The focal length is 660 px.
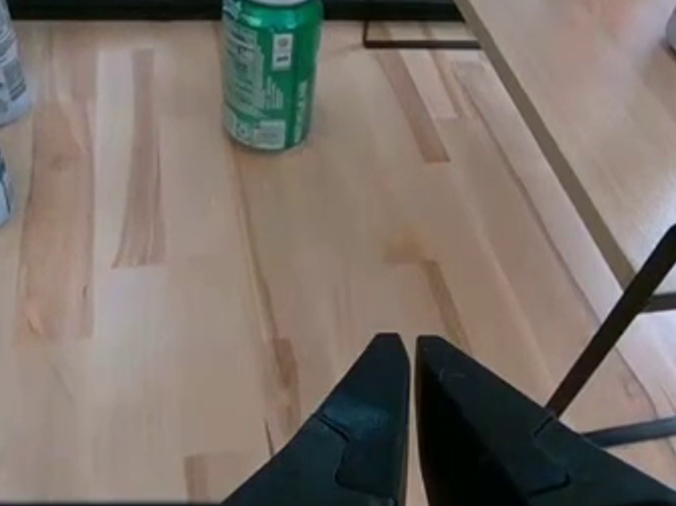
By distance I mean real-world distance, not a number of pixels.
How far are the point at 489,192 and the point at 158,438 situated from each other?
11.67 inches

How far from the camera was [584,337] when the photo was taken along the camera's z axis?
0.42 metres

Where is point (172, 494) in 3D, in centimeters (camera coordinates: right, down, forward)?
(-8.1, 11.9, 32.5)

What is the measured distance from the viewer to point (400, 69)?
0.59 m

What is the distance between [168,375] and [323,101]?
275mm

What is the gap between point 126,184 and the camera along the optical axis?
45.7cm

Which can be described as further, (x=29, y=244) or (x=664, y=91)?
(x=29, y=244)

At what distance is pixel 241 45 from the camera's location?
1.391ft

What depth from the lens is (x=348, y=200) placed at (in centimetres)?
47.2

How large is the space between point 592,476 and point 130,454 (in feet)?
1.03

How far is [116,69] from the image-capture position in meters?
0.54

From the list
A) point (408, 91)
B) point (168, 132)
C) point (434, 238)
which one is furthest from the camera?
point (408, 91)

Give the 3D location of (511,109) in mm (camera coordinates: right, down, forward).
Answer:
(153, -126, 571)

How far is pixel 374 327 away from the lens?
1.324 ft

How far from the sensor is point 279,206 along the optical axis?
0.46 meters

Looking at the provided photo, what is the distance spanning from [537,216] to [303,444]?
446mm

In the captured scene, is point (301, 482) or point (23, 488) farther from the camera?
point (23, 488)

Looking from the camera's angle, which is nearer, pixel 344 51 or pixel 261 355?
pixel 261 355

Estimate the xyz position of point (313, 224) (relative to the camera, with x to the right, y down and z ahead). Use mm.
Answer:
(-16, -19, 453)

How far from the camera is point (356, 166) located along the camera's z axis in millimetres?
498

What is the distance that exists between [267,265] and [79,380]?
131mm

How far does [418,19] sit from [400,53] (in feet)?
0.23

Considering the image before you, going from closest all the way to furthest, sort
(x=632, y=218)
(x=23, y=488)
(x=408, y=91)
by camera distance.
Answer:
(x=632, y=218) < (x=23, y=488) < (x=408, y=91)
